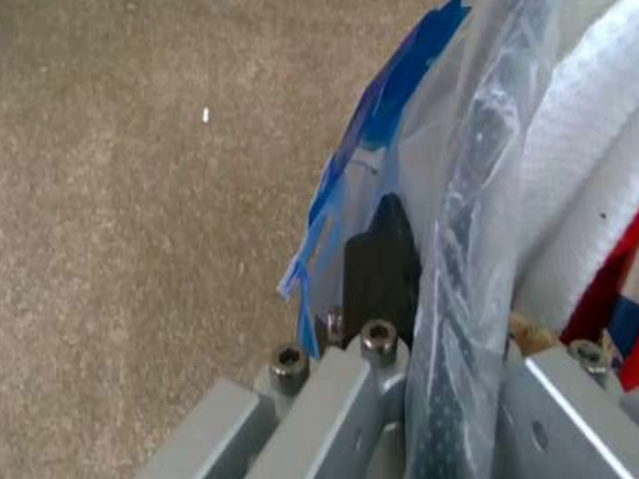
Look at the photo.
Question: What is the Euclidean distance between the point at (594, 445) and the point at (254, 135), in cm? Answer in a sentence.
Answer: The distance of the point at (594, 445) from the point at (254, 135) is about 38.3 centimetres.

Question: Please determine how far apart the point at (148, 169) and the point at (161, 48) are. (Unit: cm) Answer in a sentence.
Answer: A straight line from the point at (148, 169) to the point at (161, 48) would be 9.6 centimetres long.

Question: What's the extra depth of the point at (101, 152) beyond the point at (594, 445), in cm? Answer in a sentence.
Answer: Taking the point at (594, 445) as the reference, the point at (101, 152) is farther away by 33.3 centimetres.

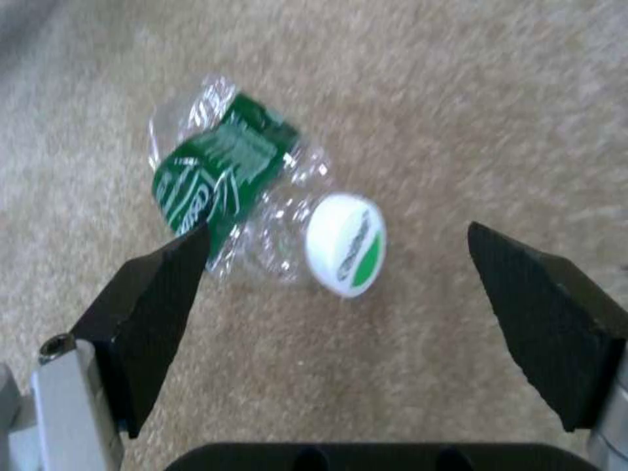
Question: What is the Euclidean distance between the point at (167, 429) and the point at (446, 212), in cm? Answer in a sentence.
Answer: The distance of the point at (167, 429) from the point at (446, 212) is about 19.4 centimetres.

Question: Please determine how far apart the point at (161, 80) and the point at (410, 243) are. (Unit: cm) Answer in a sentence.
Answer: A straight line from the point at (161, 80) to the point at (410, 243) would be 23.9 centimetres long.

Question: What's the extra depth of the point at (161, 80) beyond the point at (167, 429), in cm? Answer in a sentence.
Answer: Taking the point at (167, 429) as the reference, the point at (161, 80) is farther away by 9.0 centimetres.

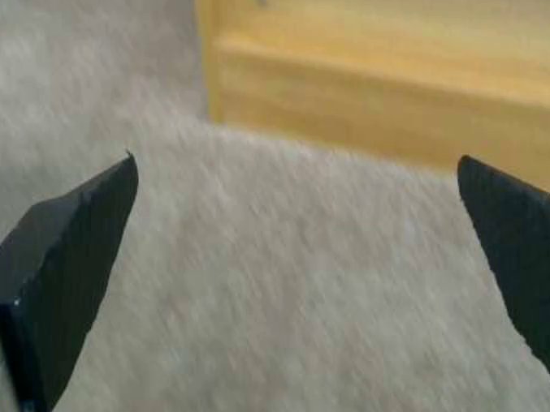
Question: What is the Euclidean distance between the point at (162, 6) and the point at (399, 83), in cm? Answer in a sentence.
Answer: The distance of the point at (162, 6) from the point at (399, 83) is about 36.6 centimetres.

Question: Please determine how far apart the point at (284, 31) and the point at (284, 32) are. (Unit: cm) Answer in a sentence.
Answer: A straight line from the point at (284, 31) to the point at (284, 32) would be 0.2 centimetres long.

Question: What's the extra depth of the point at (162, 6) beyond the point at (284, 31), in cm? Answer in a sentence.
Answer: Taking the point at (284, 31) as the reference, the point at (162, 6) is farther away by 16.0 centimetres.

